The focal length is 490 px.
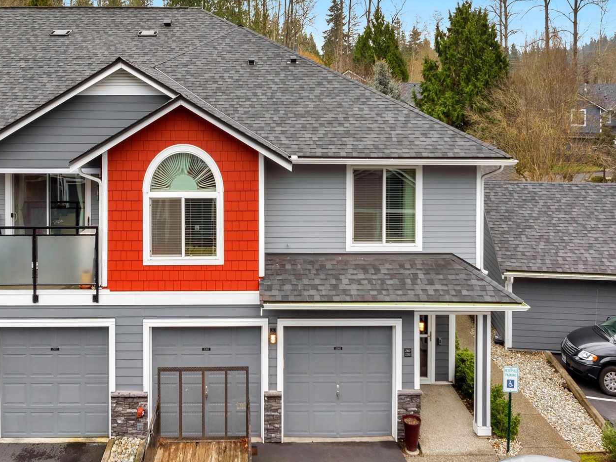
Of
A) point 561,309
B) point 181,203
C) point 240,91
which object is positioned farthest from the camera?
point 561,309

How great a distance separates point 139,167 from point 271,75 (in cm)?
486

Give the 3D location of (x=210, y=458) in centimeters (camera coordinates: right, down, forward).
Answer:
(-166, 387, 802)

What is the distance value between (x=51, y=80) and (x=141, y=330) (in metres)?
7.01

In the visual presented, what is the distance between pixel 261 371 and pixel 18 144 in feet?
21.5

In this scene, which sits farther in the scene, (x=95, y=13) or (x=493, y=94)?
(x=493, y=94)

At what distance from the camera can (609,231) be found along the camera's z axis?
14.6 m

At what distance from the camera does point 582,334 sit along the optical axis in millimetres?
12827

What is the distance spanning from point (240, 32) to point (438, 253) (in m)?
8.48

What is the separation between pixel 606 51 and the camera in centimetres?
4465

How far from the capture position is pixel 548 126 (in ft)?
77.9

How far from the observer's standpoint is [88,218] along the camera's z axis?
9.98 metres

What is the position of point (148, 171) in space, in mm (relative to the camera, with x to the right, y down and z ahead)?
(-2960, -1100, 8828)

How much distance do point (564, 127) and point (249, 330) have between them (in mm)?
21703

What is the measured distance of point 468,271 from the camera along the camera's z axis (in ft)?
32.3

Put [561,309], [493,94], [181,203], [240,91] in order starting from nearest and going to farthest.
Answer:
[181,203], [240,91], [561,309], [493,94]

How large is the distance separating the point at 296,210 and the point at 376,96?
12.2 ft

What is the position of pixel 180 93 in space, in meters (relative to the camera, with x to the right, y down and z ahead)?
(-2.34, -2.50, 8.76)

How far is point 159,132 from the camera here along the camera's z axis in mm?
8870

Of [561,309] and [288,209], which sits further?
[561,309]

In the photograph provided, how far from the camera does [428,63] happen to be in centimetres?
2612

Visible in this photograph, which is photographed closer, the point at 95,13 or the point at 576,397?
the point at 576,397

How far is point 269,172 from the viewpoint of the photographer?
10.0m
